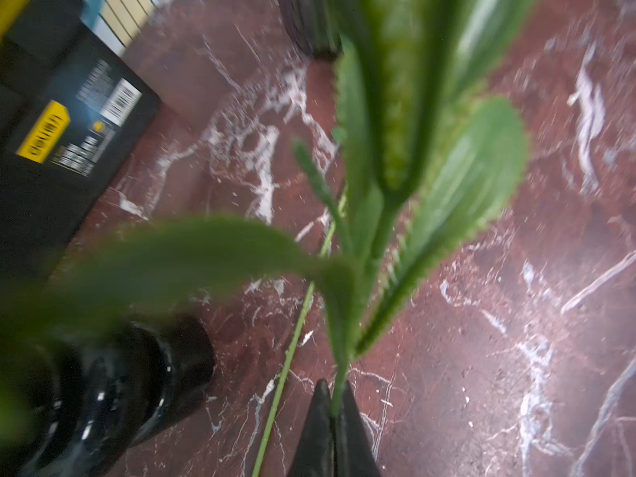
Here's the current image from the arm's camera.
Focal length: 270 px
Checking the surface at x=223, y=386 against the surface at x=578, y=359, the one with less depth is the surface at x=578, y=359.
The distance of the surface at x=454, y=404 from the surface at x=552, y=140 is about 22 cm.
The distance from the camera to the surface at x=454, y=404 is 20 cm.
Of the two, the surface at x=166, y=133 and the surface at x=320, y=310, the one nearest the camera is the surface at x=320, y=310.
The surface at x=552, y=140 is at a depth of 22 cm.
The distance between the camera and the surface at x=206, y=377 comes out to 24 cm.
